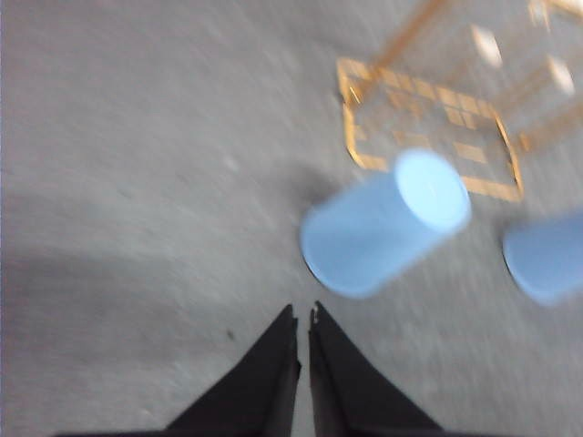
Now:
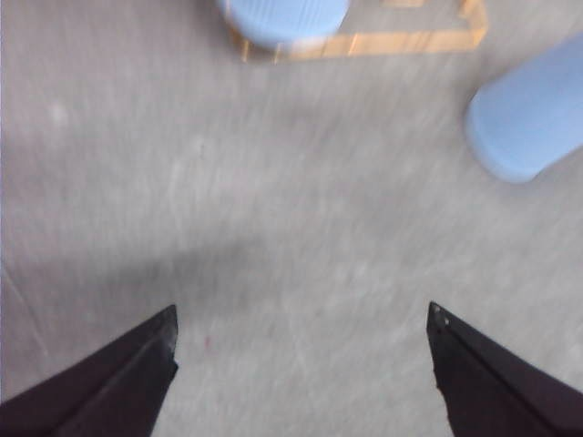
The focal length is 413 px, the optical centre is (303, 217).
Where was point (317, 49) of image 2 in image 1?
hidden
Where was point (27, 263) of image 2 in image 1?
[198, 257]
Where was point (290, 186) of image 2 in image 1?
hidden
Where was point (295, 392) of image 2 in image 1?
hidden
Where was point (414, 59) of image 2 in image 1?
[478, 202]
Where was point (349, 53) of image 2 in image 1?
hidden
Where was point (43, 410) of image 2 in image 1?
on the gripper
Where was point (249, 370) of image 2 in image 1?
hidden
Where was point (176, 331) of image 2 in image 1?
on the gripper
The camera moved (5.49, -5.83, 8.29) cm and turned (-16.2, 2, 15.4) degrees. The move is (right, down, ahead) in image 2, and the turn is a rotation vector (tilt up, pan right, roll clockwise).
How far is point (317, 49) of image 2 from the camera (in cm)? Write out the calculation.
Same point in image 1: hidden, so can't triangulate
Depth ≈ 32.2 cm
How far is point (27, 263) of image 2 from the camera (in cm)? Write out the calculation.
Same point in image 1: (198, 257)
Lens distortion: small
Without the rotation = (198, 257) rotated by (16.2, -2, -15.4) degrees = (181, 170)
Parallax in x = 181 − 27 = 154 px
Pixels from centre = 181 − 303 = -122 px
Depth = (focal length × move right − pixels from centre × move ahead) / parallax = (413 × 5.49 − (-122) × 8.29) / 154 = (2267.37 − (-1011.38)) / 154 = 3278.75 / 154 = 21.3 cm
